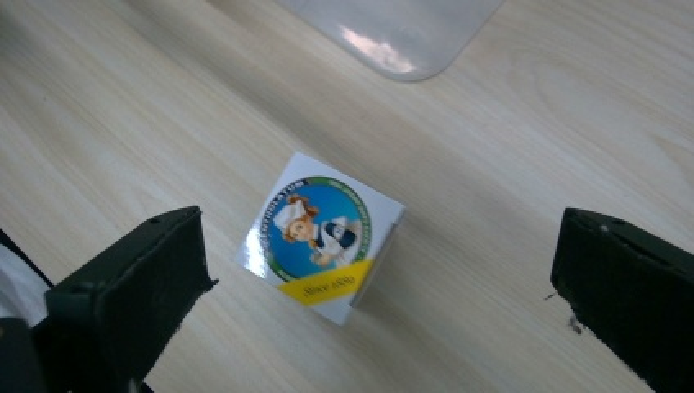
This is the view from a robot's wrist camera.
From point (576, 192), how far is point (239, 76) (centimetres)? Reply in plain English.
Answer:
Straight-line distance, point (576, 192) to point (239, 76): 19.4 centimetres.
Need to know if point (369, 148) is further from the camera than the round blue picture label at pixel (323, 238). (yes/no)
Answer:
yes
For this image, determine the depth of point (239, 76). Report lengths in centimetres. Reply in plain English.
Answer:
The distance from the camera to point (239, 76) is 20.8 centimetres.
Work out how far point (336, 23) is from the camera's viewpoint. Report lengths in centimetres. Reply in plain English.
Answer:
Point (336, 23) is at a depth of 21.1 centimetres.
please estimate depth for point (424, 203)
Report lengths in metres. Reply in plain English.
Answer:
From where the picture was taken, point (424, 203) is about 0.184 metres away.
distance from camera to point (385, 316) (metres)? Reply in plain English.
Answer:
Looking through the camera, point (385, 316) is about 0.173 metres away.
